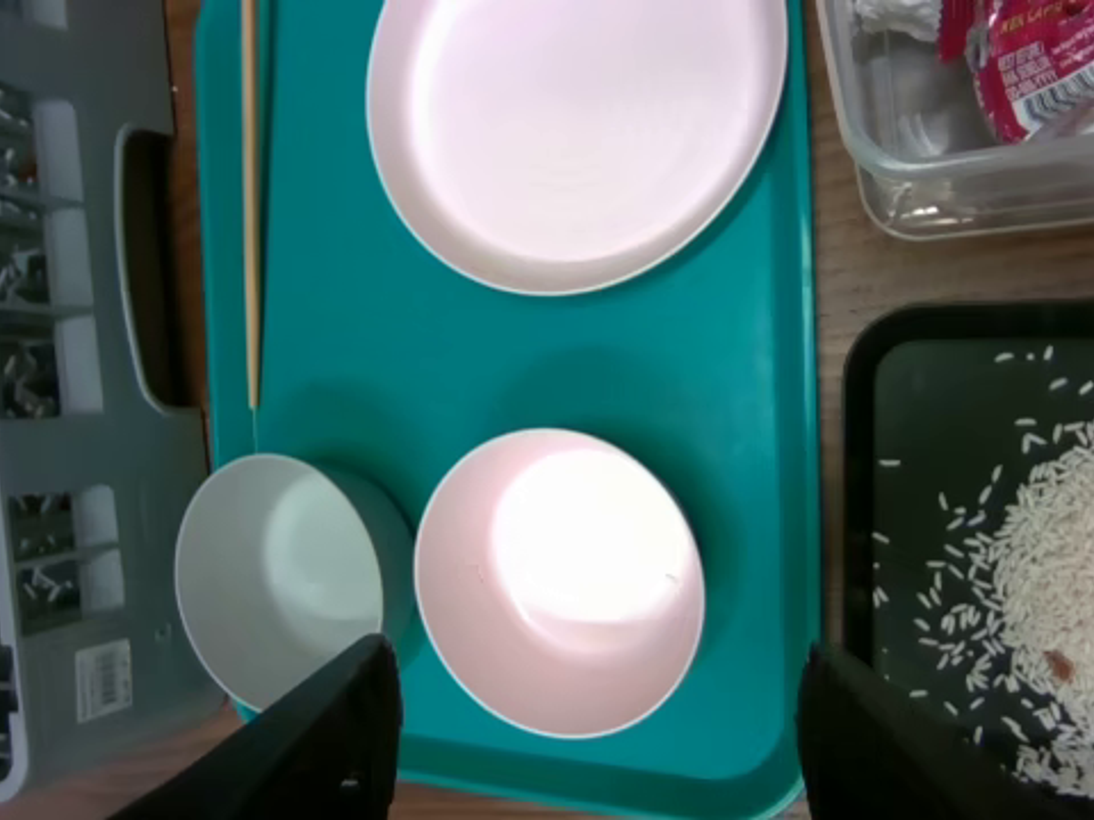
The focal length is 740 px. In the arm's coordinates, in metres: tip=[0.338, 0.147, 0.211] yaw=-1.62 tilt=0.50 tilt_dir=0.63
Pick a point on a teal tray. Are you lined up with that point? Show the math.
Teal tray: pixel (422, 363)
Spot straight below the gripper: (771, 473)
Gap right in the image ≈ -0.165 m
Gap up in the image ≈ 0.044 m
Image right, in the arm's axes = (cos(yaw), sin(yaw)) = (cos(-1.62), sin(-1.62)) = (-0.049, -0.999)
Image up, in the arm's axes = (-sin(yaw), cos(yaw)) = (0.999, -0.049)
Move = gap right × image right + gap up × image up = -0.165 × (-0.049, -0.999) + 0.044 × (0.999, -0.049) = (0.052, 0.163) m
Goal = tip + move = (0.338, 0.147) + (0.052, 0.163) = (0.390, 0.310) m
Distance to move = √(0.052² + 0.163²) = 0.171 m
Lined up (within 0.02 m)? 0.171 ≥ 0.02, so no
